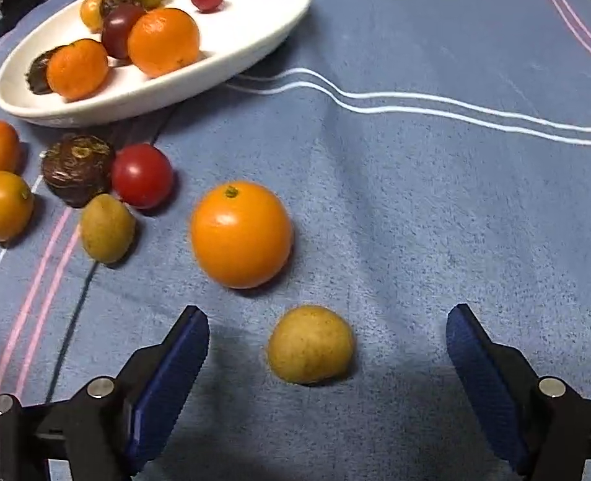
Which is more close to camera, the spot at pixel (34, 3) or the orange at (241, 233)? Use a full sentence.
Between the orange at (241, 233) and the spot at pixel (34, 3), the nearer to the camera turns out to be the orange at (241, 233).
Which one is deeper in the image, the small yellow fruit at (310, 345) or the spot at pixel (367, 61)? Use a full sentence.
Of the pair the spot at pixel (367, 61) and the small yellow fruit at (310, 345), the one farther out is the spot at pixel (367, 61).
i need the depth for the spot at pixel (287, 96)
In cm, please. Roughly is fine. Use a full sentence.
The estimated depth of the spot at pixel (287, 96) from the camera is 21 cm.
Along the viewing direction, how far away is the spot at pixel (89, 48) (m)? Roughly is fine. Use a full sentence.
The estimated depth of the spot at pixel (89, 48) from the camera is 0.20 m.
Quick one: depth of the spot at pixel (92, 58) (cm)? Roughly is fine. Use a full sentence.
The spot at pixel (92, 58) appears at a camera distance of 20 cm.
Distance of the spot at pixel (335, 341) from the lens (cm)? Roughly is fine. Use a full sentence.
Seen from the camera, the spot at pixel (335, 341) lies at a depth of 11 cm.
